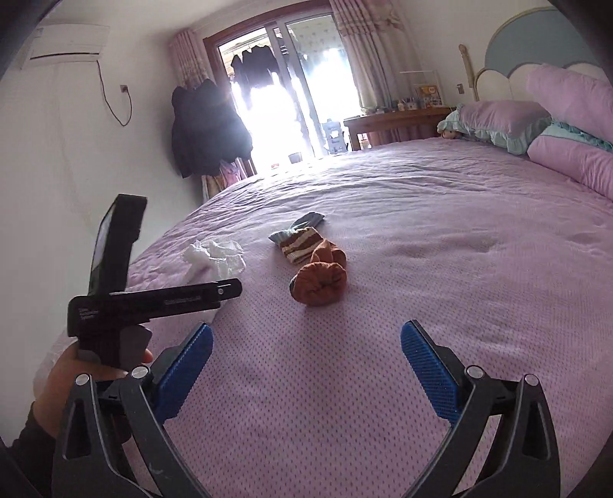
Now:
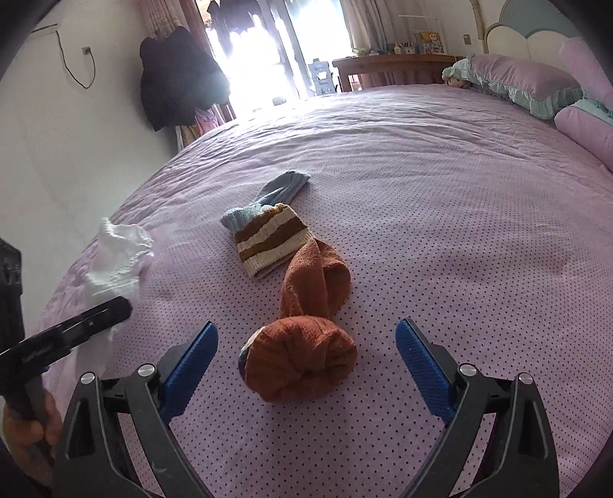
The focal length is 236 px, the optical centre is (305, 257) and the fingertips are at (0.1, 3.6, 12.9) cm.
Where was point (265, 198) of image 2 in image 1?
[296, 227]
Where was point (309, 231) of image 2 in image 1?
[324, 239]
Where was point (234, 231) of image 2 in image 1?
[279, 242]
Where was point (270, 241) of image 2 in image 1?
[302, 245]
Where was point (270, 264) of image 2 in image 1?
[302, 256]
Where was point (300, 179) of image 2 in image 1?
[318, 217]
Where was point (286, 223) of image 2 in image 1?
[311, 236]
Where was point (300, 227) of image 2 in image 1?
[319, 238]
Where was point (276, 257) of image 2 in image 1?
[306, 253]
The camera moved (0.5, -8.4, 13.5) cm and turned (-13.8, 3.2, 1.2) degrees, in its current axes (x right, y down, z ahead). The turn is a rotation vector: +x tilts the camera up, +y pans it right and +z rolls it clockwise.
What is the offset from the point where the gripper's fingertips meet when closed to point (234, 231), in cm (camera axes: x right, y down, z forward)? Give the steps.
Same point in image 1: (279, 242)
Lens distortion: small
Without the rotation = (279, 242) rotated by (13.8, -3.2, -1.2) degrees = (263, 183)
Disparity in y = 183 - 231 = -48 px
Pixels from centre = 183 - 257 = -74 px
Depth = (focal length * move down - pixels from centre * move ahead) / disparity = (236 * (-8.4) - (-74) * 13.5) / (-48) = (-1982.4 - (-999)) / (-48) = -983.4 / (-48) = 20.5 cm
Right of the camera ~ -6.4 cm
Down from the camera ~ -2.3 cm
Offset = (right, down, depth) - fingertips = (-6.4, -2.3, 20.5) - (0.1, 3.6, 12.9) = (-6.5, -5.9, 7.6) cm
Would closing now pinch that exact spot? no
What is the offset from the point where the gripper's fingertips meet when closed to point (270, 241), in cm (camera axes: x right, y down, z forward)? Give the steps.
Same point in image 1: (302, 245)
Lens distortion: small
Without the rotation = (302, 245) rotated by (13.8, -3.2, -1.2) degrees = (287, 186)
Disparity in y = 186 - 241 = -55 px
Pixels from centre = 186 - 257 = -71 px
Depth = (focal length * move down - pixels from centre * move ahead) / disparity = (236 * (-8.4) - (-71) * 13.5) / (-55) = (-1982.4 - (-958.5)) / (-55) = -1023.9 / (-55) = 18.6 cm
Right of the camera = (x - centre x) * depth / focal length = (270 - 305) * 18.6 / 236 = -2.8 cm
Down from the camera = (y - centre y) * depth / focal length = (241 - 257) * 18.6 / 236 = -1.3 cm
Offset = (right, down, depth) - fingertips = (-2.8, -1.3, 18.6) - (0.1, 3.6, 12.9) = (-2.9, -4.9, 5.7) cm
Would closing now pinch that exact spot? no
